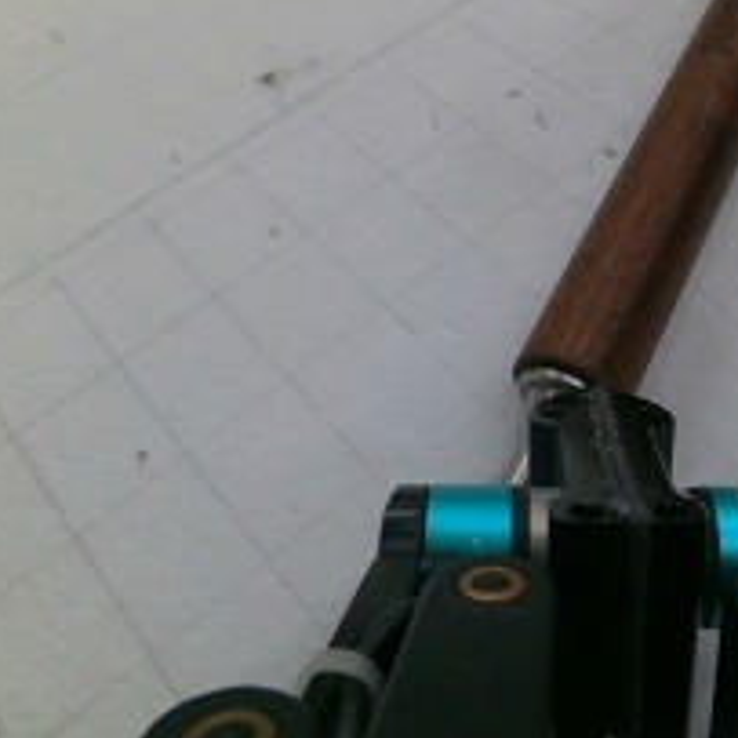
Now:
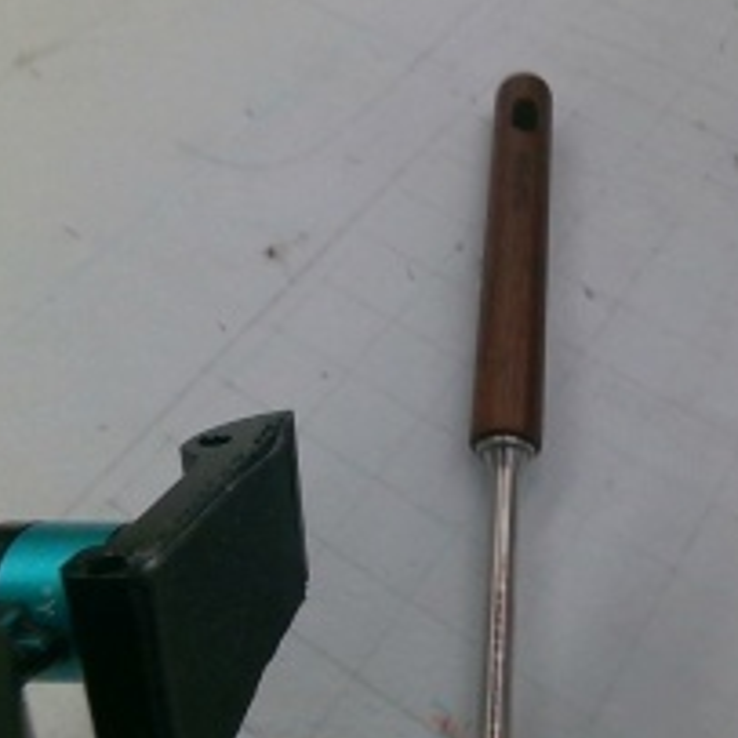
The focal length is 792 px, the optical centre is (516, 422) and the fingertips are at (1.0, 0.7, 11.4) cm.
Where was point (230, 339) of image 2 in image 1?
[179, 174]
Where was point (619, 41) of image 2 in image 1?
out of view
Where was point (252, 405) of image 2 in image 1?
[172, 256]
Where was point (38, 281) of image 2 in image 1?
out of view
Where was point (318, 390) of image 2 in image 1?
[259, 250]
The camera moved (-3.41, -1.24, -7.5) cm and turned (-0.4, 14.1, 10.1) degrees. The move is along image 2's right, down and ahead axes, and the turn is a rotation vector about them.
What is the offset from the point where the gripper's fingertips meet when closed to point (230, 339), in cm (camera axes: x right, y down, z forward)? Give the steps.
Same point in image 1: (179, 174)
Lens distortion: small
Without the rotation = (179, 174) rotated by (0.4, -14.1, -10.1) degrees = (-133, 220)
Shift in x = -133 - 230 = -363 px
Pixels from centre = -133 - 516 = -649 px
Depth = (focal length * move right - pixels from centre * move ahead) / shift = (792 * (-3.41) - (-649) * (-7.5)) / (-363) = (-2700.72 - 4867.5) / (-363) = -7568.22 / (-363) = 20.8 cm
Right of the camera = (x - centre x) * depth / focal length = (230 - 516) * 20.8 / 792 = -7.5 cm
Down from the camera = (y - centre y) * depth / focal length = (339 - 422) * 20.8 / 792 = -2.2 cm
Offset = (right, down, depth) - fingertips = (-7.5, -2.2, 20.8) - (1.0, 0.7, 11.4) = (-8.5, -2.9, 9.4) cm
If I closed now, would that point be between the fingertips? no
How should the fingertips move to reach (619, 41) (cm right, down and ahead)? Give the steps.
Same point in image 1: out of view, so can't triangulate
Depth ≈ 27.5 cm
Right of the camera = (x - centre x) * depth / focal length = (619 - 516) * 27.5 / 792 = 3.6 cm
Down from the camera = (y - centre y) * depth / focal length = (41 - 422) * 27.5 / 792 = -13.2 cm
Offset = (right, down, depth) - fingertips = (3.6, -13.2, 27.5) - (1.0, 0.7, 11.4) = (2.6, -13.9, 16.1) cm
If I closed now, would that point be between the fingertips? no
